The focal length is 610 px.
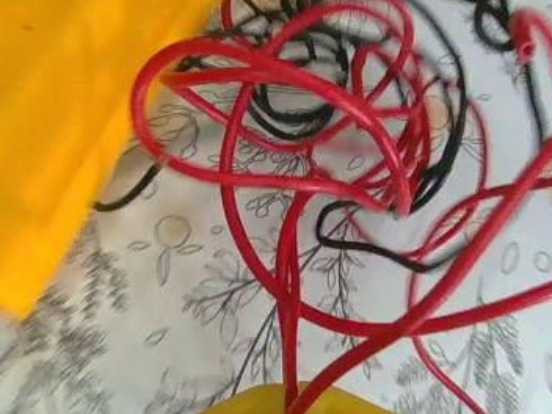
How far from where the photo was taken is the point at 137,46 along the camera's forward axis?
0.450ft

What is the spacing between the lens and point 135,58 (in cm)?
13.6

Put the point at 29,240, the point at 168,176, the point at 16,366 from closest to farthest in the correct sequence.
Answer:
the point at 29,240 → the point at 16,366 → the point at 168,176

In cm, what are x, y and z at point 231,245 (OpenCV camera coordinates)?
(-1.2, 1.0, 16.3)

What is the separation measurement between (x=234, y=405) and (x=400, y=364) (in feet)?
0.286

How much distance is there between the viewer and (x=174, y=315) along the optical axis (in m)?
0.153

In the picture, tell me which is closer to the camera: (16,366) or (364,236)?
(16,366)

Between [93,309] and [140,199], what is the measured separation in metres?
0.031

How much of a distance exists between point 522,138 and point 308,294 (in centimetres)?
9.5

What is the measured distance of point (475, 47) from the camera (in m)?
0.214

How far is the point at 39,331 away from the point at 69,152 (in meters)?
0.048

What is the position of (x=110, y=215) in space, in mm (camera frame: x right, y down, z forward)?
(-43, 2, 159)

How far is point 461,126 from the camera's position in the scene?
0.198 m

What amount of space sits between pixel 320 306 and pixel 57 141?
8.0cm

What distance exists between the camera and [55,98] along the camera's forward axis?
12.0 centimetres

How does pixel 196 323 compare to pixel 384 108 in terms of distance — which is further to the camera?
pixel 384 108

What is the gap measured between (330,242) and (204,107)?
2.00 inches

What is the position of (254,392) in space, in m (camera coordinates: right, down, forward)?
(-0.003, 0.027, 0.088)

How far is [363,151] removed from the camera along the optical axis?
0.184 metres

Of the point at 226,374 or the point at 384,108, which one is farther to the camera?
the point at 384,108

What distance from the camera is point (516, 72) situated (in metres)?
0.213

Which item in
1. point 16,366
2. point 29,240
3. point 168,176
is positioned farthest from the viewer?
point 168,176

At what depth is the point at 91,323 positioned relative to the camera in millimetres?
147
